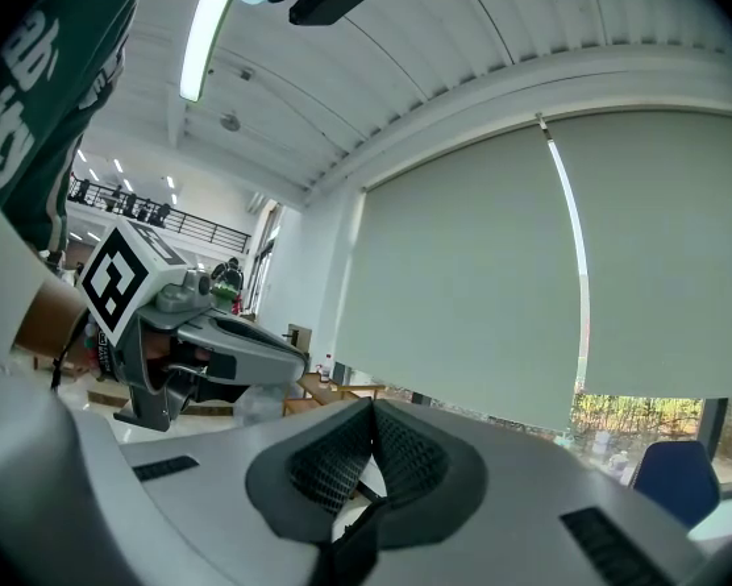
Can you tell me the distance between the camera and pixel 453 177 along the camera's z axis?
1384mm

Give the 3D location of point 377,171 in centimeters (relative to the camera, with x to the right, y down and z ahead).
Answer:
(10.8, -125.9, 189.1)

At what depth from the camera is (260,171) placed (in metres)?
2.38

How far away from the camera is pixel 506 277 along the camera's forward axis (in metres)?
0.97

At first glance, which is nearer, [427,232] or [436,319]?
[436,319]

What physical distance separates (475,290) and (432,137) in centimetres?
138.8

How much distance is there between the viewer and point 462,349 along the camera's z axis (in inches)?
41.83

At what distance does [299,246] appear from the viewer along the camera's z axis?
2723 millimetres

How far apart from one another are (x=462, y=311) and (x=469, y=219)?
634 millimetres

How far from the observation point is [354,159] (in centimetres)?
197.4

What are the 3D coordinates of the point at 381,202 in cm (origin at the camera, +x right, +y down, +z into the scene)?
(15.3, -94.8, 197.4)

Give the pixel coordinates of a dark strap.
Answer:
(342, 561)

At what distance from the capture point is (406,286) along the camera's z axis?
1488mm

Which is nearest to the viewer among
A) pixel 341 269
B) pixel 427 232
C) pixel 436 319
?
pixel 436 319

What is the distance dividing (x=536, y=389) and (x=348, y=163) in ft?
8.41

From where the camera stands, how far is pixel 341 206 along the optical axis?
6.979 feet

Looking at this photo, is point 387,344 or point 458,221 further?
point 387,344

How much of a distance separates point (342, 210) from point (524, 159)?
1.72m
